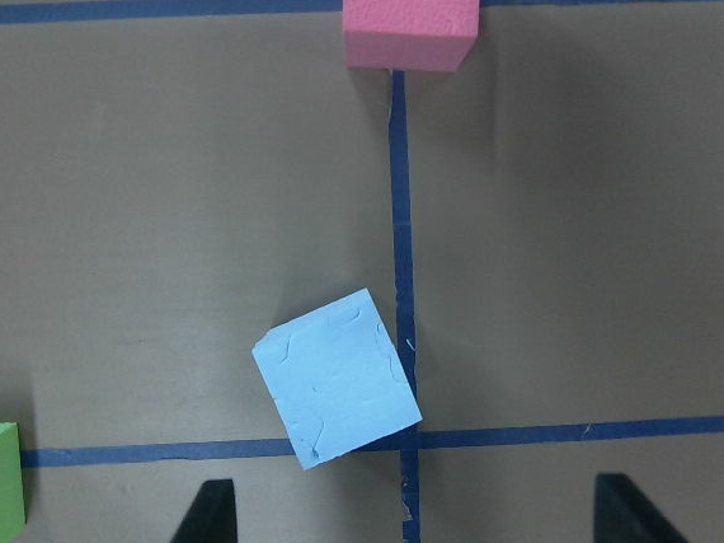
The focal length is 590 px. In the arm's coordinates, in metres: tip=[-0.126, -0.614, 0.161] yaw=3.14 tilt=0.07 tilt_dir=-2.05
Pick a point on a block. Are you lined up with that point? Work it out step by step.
Block: at (338, 378)
Where the gripper would land: (387, 393)
Gap right in the image ≈ -0.022 m
Gap up in the image ≈ 0.008 m
Image right, in the arm's axes = (cos(yaw), sin(yaw)) = (cos(3.14), sin(3.14)) = (-1.000, 0.002)
Image up, in the arm's axes = (-sin(yaw), cos(yaw)) = (-0.002, -1.000)
Move = gap right × image right + gap up × image up = -0.022 × (-1.000, 0.002) + 0.008 × (-0.002, -1.000) = (0.022, -0.008) m
Target = tip + move = (-0.126, -0.614) + (0.022, -0.008) = (-0.104, -0.622) m
Distance to move = √(0.022² + (-0.008)²) = 0.023 m
Lined up (within 0.02 m)? 0.023 ≥ 0.02, so no
